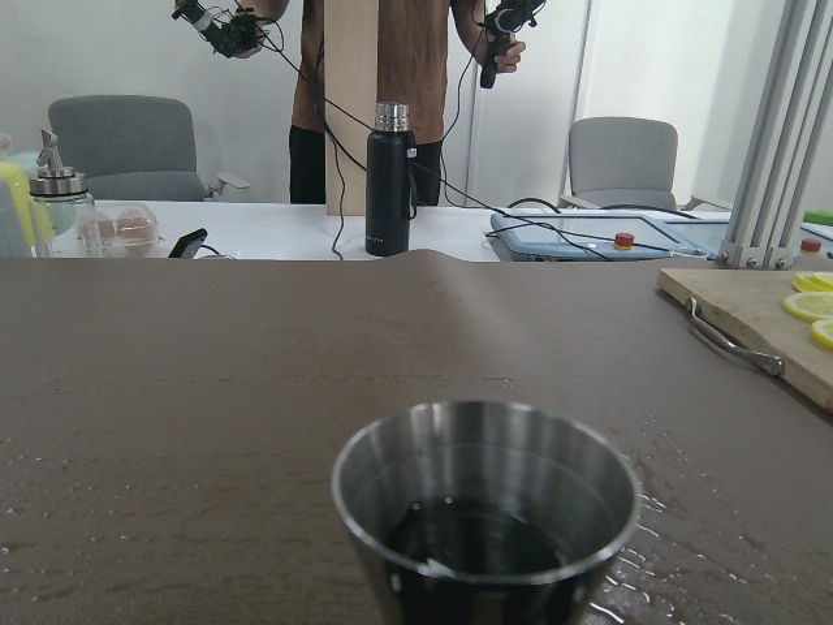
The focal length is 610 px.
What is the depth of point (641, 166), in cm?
218.6
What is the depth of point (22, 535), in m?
0.247
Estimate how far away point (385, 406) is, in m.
0.353
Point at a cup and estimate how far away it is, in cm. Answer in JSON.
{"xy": [487, 513], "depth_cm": 22.1}
